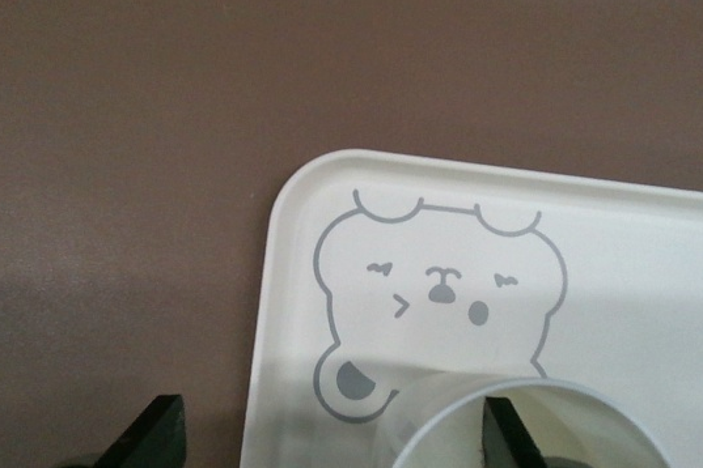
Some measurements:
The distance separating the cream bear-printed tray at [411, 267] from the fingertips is 68 mm.
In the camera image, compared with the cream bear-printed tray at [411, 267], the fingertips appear lower.
